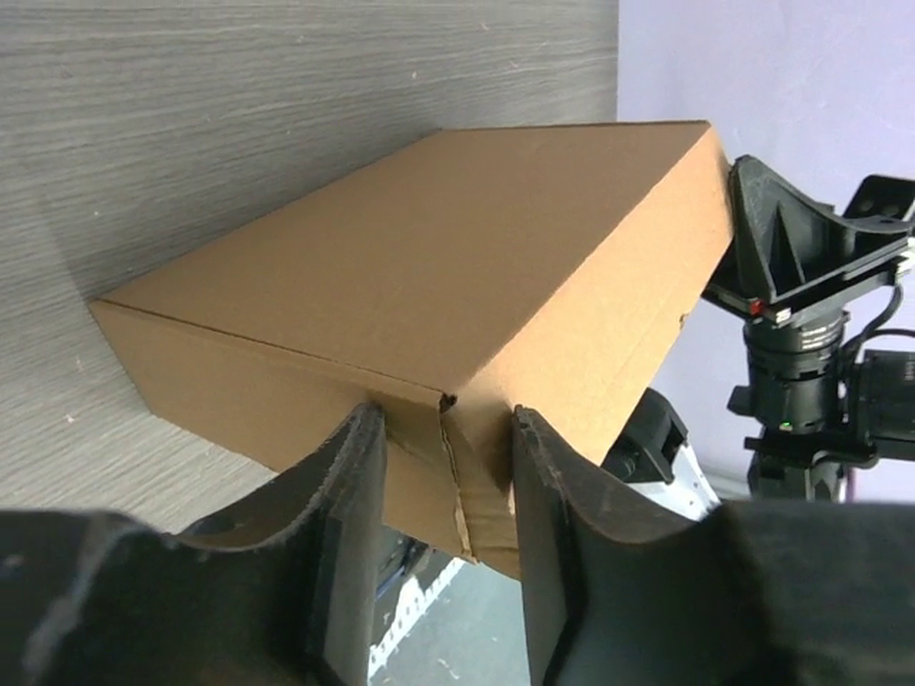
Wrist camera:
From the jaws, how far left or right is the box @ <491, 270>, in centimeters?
It comes to 1.4 centimeters right.

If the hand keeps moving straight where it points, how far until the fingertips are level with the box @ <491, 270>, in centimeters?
5.0 centimeters.

